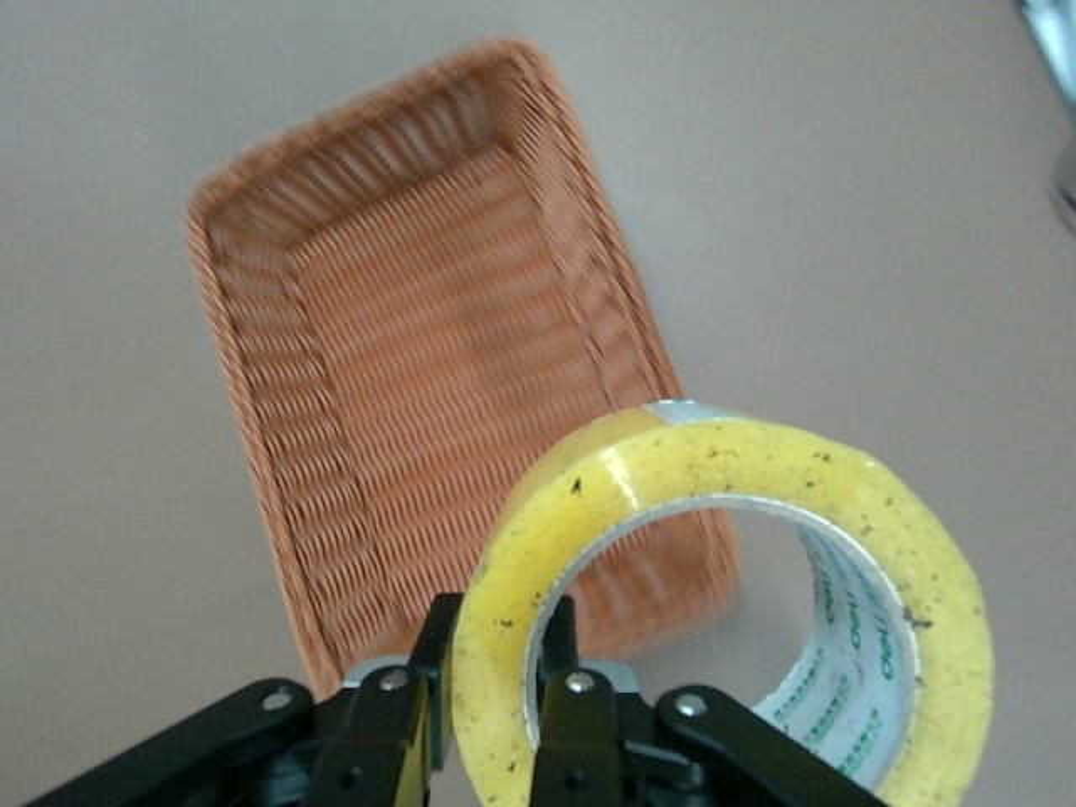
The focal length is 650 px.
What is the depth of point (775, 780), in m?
0.092
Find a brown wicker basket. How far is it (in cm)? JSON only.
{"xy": [421, 281], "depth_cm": 43.0}
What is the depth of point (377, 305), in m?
0.434
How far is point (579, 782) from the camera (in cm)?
8.6
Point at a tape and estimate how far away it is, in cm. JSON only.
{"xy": [886, 693], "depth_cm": 13.3}
